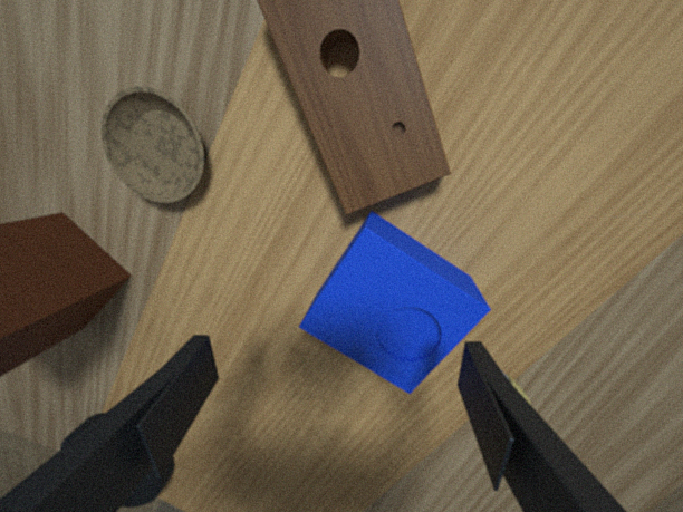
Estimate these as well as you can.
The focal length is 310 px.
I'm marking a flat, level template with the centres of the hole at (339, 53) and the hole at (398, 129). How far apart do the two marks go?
~4.0 cm

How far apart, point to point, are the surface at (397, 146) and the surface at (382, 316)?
~8.0 cm

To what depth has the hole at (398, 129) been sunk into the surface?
~0.3 cm

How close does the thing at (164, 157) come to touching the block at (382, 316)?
~8.7 cm

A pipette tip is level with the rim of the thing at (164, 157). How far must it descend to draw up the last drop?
~0.9 cm

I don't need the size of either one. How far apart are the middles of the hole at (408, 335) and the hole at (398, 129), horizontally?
~9.4 cm

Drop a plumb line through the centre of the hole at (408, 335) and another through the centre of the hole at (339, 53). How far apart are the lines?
~12.9 cm

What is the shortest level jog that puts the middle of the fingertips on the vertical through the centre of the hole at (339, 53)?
~11.3 cm

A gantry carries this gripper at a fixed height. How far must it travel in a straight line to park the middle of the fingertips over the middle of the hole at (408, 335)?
~3.1 cm

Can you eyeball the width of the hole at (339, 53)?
~1.8 cm

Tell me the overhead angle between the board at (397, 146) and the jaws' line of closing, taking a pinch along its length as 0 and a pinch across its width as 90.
~67 degrees

